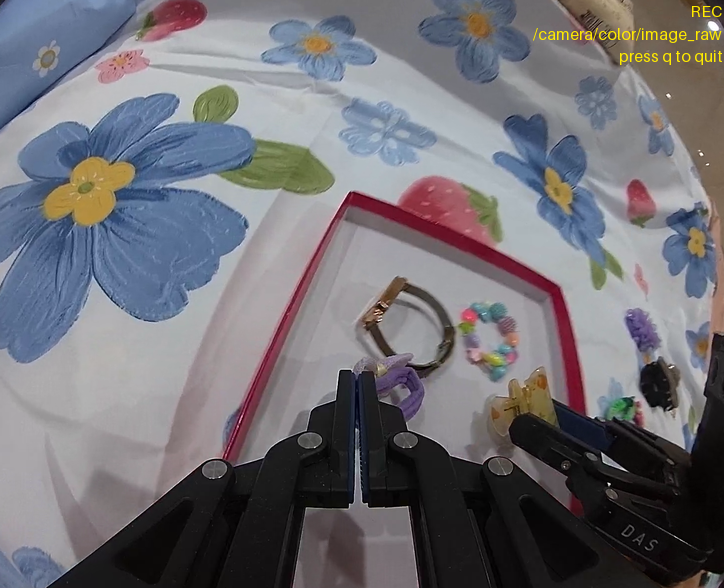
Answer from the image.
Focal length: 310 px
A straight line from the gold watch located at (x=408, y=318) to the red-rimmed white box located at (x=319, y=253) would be 0.071 meters long.
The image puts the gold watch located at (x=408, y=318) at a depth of 0.199 meters.
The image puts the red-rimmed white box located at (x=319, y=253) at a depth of 0.181 meters.
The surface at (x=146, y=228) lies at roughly 0.160 meters from the camera.
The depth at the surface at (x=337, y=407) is 0.094 meters.
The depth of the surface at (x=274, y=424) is 0.131 meters.
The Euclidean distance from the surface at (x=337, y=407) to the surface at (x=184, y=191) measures 0.185 meters.
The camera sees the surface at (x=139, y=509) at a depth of 0.083 meters.
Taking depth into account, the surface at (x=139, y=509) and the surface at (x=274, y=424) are 0.083 meters apart.
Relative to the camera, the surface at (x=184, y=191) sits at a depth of 0.184 meters.
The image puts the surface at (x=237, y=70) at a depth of 0.266 meters.
